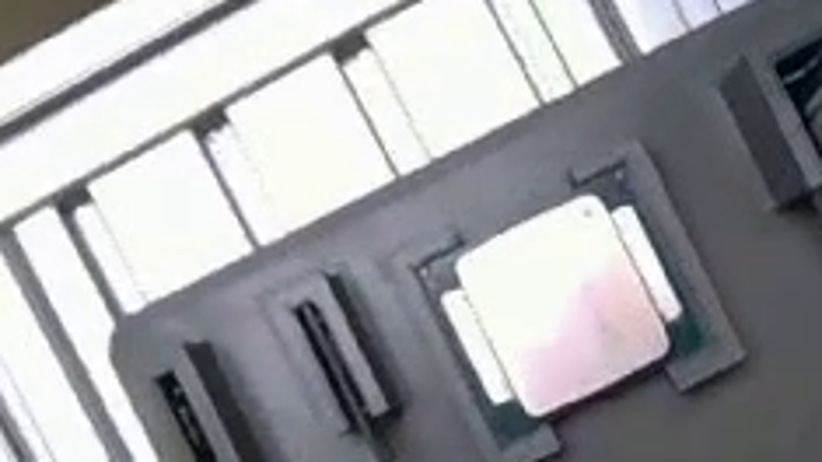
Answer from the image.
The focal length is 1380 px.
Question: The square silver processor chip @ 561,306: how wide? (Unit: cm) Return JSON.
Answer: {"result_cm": 4.8}

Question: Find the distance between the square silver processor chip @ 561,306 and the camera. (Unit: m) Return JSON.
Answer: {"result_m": 0.313}

